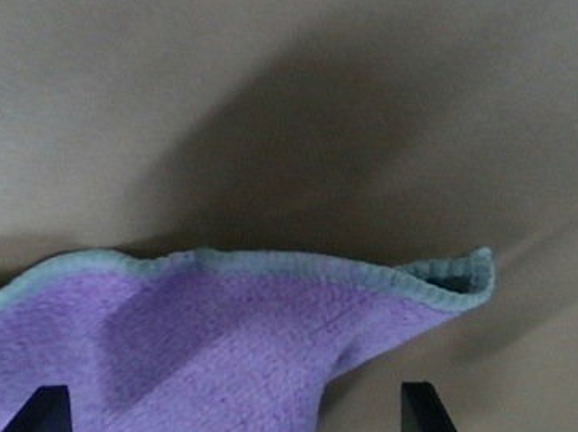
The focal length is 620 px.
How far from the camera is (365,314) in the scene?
0.147 metres

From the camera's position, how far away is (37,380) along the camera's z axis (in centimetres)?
16.8

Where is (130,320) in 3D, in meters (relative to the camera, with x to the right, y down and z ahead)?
(-0.041, 0.027, 0.161)

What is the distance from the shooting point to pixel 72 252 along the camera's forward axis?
16.0 cm

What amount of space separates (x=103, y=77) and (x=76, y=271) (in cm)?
5.1

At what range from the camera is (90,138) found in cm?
14.6

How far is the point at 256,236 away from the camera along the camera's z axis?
0.518 feet

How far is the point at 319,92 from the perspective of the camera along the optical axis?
14.1 cm

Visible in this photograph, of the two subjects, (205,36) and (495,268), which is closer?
(205,36)

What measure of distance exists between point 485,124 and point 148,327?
0.097 meters

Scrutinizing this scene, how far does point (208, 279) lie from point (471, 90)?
77 millimetres

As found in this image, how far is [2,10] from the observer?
0.434 ft

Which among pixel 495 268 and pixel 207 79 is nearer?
pixel 207 79

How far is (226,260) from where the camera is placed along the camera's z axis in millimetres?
153

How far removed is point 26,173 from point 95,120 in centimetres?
2.3

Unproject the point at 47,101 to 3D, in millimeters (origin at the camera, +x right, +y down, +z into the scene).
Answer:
(-56, -27, 142)

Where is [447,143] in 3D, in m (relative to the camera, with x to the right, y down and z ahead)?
(0.038, -0.017, 0.147)

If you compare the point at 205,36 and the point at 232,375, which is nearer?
the point at 205,36

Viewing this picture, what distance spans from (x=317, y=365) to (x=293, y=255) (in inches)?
1.06

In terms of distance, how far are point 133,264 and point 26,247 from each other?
0.029 m

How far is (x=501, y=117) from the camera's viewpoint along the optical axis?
0.144 m
